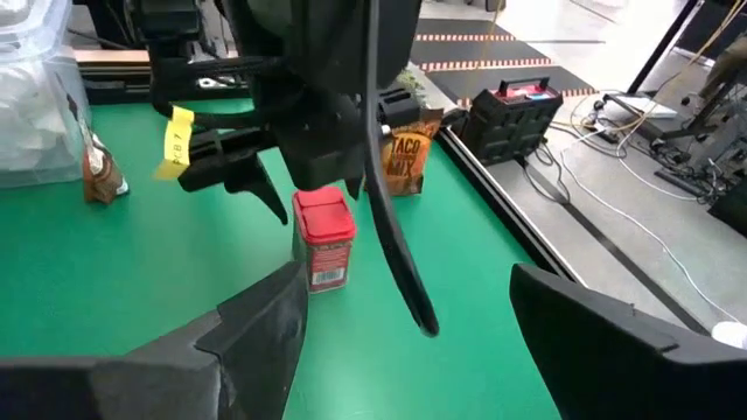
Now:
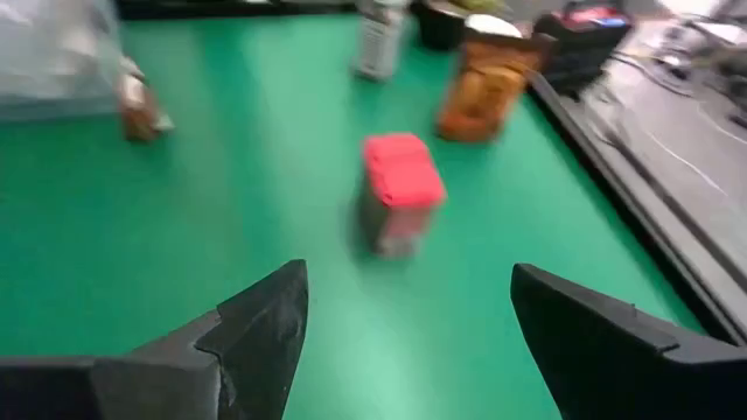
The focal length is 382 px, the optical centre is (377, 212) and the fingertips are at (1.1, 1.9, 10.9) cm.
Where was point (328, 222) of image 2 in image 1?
[266, 266]
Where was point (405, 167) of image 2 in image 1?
[326, 212]
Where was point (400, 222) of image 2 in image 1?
[324, 258]
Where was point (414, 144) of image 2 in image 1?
[335, 194]
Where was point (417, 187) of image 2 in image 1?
[336, 227]
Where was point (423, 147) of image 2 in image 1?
[342, 197]
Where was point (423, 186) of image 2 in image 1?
[341, 226]
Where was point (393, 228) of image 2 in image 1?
[319, 264]
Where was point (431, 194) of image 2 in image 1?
[348, 233]
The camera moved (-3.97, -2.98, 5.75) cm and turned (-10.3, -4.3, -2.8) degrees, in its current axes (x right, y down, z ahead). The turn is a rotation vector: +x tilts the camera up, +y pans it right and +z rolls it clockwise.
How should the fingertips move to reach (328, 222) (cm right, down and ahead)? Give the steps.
In image 1: (266, 266)
Lens distortion: small
Without the rotation = (266, 266) rotated by (10.3, 4.3, 2.8) degrees = (297, 192)
Disparity in x = 297 - 328 = -31 px
Pixels from centre = 297 - 377 = -80 px
Depth = (focal length · move right - pixels from centre · move ahead) / disparity = (382 · (-3.97) - (-80) · 5.75) / (-31) = (-1516.54 - (-460)) / (-31) = -1056.54 / (-31) = 34.1 cm
Right of the camera = (x - centre x) · depth / focal length = (328 - 377) · 34.1 / 382 = -4.4 cm
Down from the camera = (y - centre y) · depth / focal length = (222 - 212) · 34.1 / 382 = 0.9 cm
From the fingertips = (right, down, depth) - fingertips = (-4.4, 0.9, 34.1) - (1.1, 1.9, 10.9) = (-5.5, -1.0, 23.2) cm
Would closing now pinch that exact spot? no
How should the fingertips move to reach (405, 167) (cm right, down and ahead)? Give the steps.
In image 1: (326, 212)
Lens distortion: small
Without the rotation = (326, 212) rotated by (10.3, 4.3, 2.8) degrees = (356, 141)
Disparity in x = 356 - 405 = -49 px
Pixels from centre = 356 - 377 = -21 px
Depth = (focal length · move right - pixels from centre · move ahead) / disparity = (382 · (-3.97) - (-21) · 5.75) / (-49) = (-1516.54 - (-120.75)) / (-49) = -1395.79 / (-49) = 28.5 cm
Right of the camera = (x - centre x) · depth / focal length = (405 - 377) · 28.5 / 382 = 2.1 cm
Down from the camera = (y - centre y) · depth / focal length = (167 - 212) · 28.5 / 382 = -3.4 cm
From the fingertips = (right, down, depth) - fingertips = (2.1, -3.4, 28.5) - (1.1, 1.9, 10.9) = (1.0, -5.3, 17.6) cm
Would closing now pinch that exact spot? no
